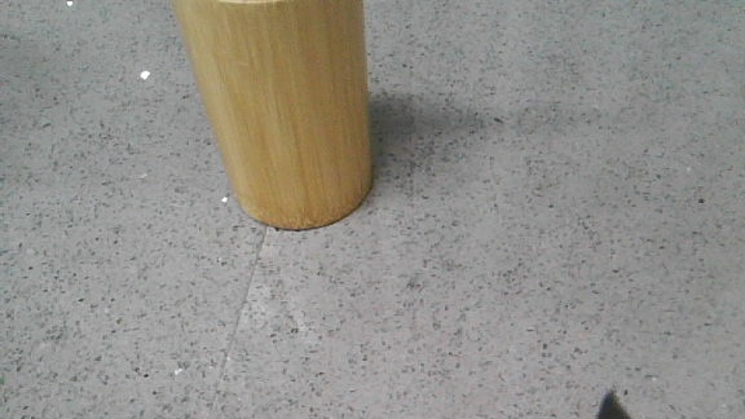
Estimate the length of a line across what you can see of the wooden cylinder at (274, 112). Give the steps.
True size ≈ 7.6 cm
Endpoints: (207, 116), (369, 107)
Apparent size = √((369 − 207)² + (116 − 107)²) = 162 px
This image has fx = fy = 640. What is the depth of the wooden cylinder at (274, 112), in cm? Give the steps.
Distance = focal length × true size / apparent size = 640 × 7.6 / 162 = 30.0 cm
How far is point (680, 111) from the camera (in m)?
0.398
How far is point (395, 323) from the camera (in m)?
0.313
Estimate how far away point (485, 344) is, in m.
0.306
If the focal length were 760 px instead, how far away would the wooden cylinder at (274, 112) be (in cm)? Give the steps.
Distance = focal length × true size / apparent size = 760 × 7.6 / 162 = 35.7 cm
